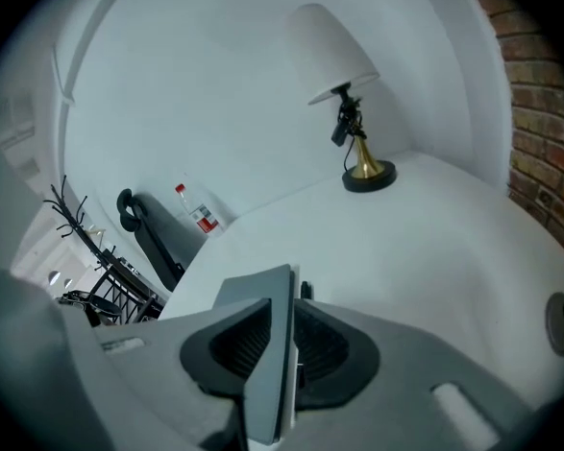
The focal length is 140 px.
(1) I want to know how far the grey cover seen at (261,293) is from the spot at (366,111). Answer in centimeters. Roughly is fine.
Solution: 51 cm.
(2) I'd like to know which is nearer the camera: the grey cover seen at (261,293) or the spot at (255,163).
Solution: The grey cover seen at (261,293).
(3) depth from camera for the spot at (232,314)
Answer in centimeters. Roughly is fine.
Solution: 7 cm.
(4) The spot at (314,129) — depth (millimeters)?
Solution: 364 mm.
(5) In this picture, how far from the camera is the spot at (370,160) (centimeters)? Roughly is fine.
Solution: 29 cm.
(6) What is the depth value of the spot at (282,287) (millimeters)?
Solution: 205 mm.
